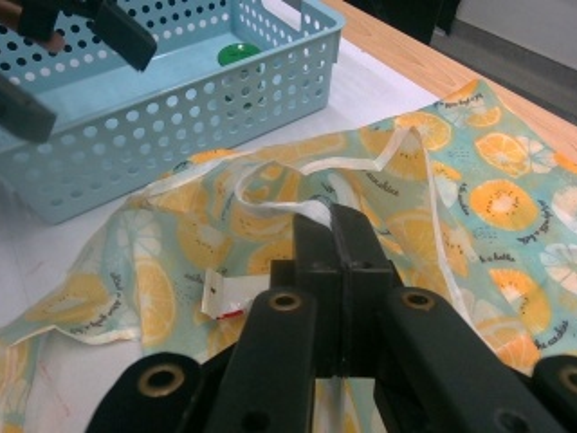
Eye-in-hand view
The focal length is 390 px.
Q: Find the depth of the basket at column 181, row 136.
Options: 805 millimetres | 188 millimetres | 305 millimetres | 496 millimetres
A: 305 millimetres
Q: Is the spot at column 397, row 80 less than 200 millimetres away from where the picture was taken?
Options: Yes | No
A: No
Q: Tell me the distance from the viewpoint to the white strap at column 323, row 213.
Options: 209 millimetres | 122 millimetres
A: 122 millimetres
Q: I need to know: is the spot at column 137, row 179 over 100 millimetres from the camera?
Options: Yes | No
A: Yes
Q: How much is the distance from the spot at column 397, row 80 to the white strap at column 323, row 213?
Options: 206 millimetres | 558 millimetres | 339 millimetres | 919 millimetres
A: 339 millimetres
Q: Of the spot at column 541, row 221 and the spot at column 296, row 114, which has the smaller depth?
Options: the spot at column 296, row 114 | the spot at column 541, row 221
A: the spot at column 541, row 221
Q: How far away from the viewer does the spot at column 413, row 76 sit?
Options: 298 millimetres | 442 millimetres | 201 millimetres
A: 442 millimetres
